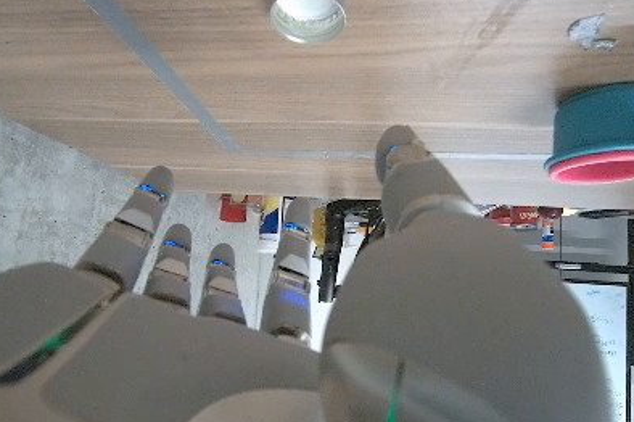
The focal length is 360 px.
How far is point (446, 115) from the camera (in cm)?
30.7
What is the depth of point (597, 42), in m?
0.204
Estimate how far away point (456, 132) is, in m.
0.343
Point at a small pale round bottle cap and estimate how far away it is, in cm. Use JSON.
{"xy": [309, 4], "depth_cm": 17.7}
